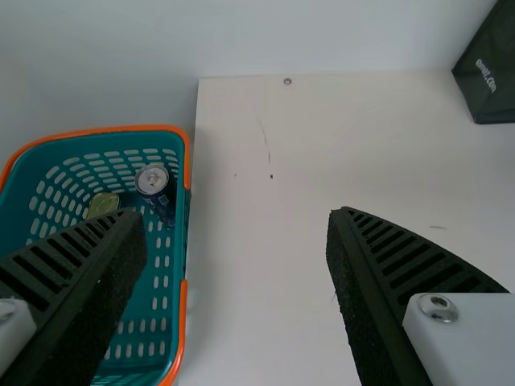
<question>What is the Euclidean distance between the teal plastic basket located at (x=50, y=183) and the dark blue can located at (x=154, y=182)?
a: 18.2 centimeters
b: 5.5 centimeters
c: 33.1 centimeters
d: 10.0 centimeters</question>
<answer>a</answer>
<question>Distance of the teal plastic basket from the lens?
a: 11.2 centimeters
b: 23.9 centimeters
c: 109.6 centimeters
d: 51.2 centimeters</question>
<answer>d</answer>
